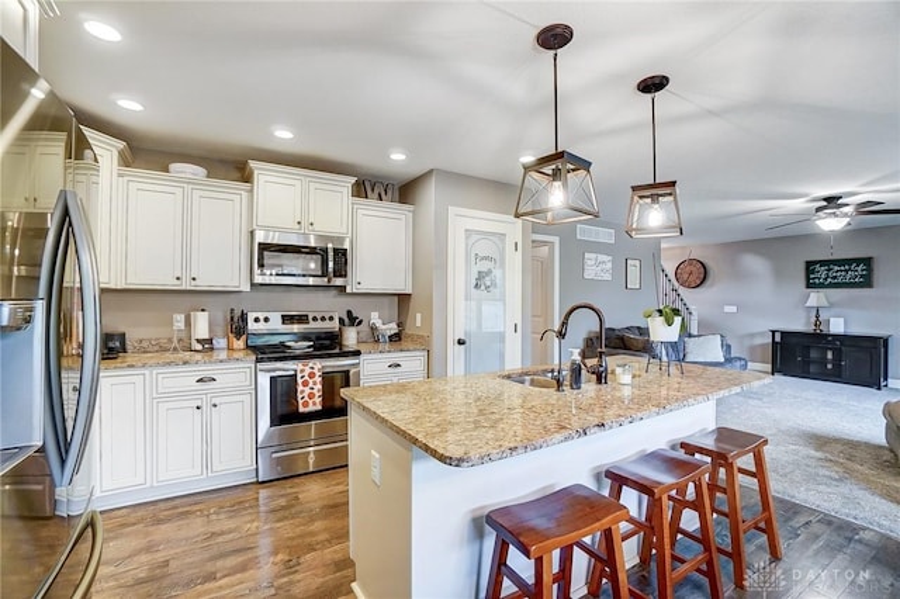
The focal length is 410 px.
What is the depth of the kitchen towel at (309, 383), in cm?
311.7
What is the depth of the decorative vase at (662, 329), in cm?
232.6
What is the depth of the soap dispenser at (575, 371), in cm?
205.9
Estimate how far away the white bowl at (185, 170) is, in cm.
314.5
